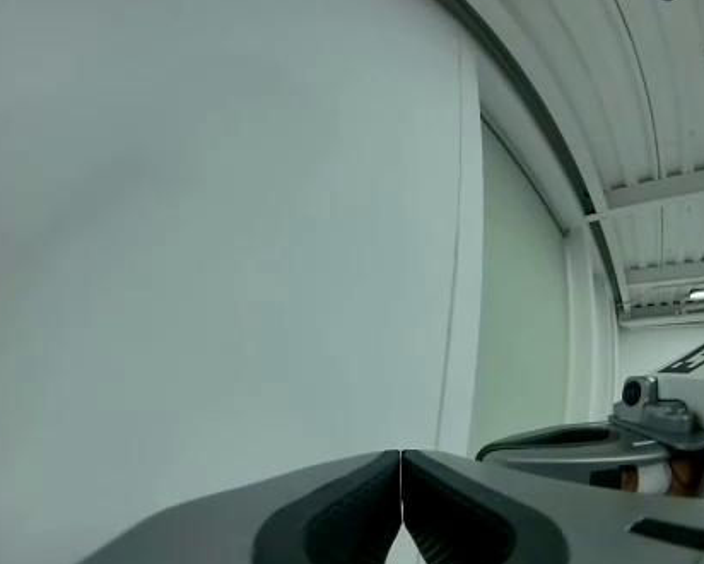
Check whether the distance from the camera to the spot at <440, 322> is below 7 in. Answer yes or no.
No.

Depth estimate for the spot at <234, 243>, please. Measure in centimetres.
~27.5 cm.

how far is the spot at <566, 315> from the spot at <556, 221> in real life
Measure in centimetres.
~76.6 cm.

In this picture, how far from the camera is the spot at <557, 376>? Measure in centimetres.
~121.2 cm.

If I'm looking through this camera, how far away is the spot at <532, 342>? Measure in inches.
~40.3 in.

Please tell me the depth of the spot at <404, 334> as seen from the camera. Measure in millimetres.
~370 mm.

